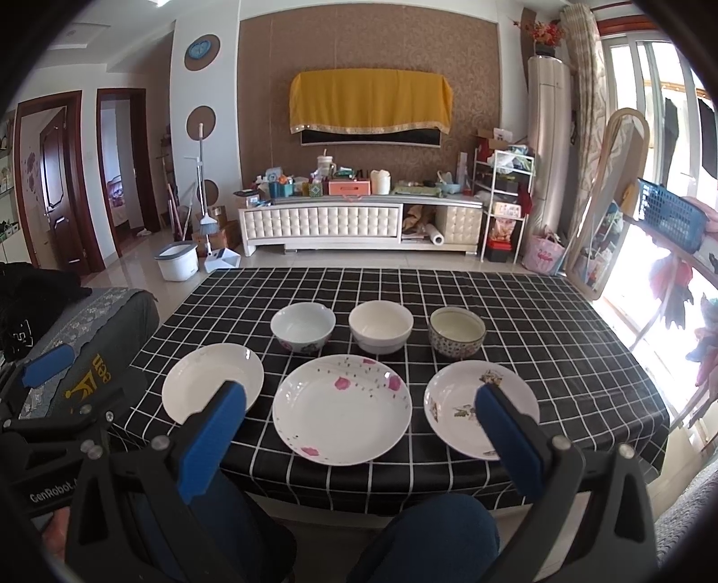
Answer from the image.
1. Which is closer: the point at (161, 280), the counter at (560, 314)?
That's the counter at (560, 314).
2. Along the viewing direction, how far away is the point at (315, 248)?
190.4 centimeters or so.
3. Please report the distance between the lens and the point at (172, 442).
Maybe 6.3 centimeters.
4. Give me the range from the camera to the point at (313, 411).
35.8 centimeters.
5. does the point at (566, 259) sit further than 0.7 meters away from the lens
Yes
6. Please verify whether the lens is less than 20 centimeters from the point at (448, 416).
No
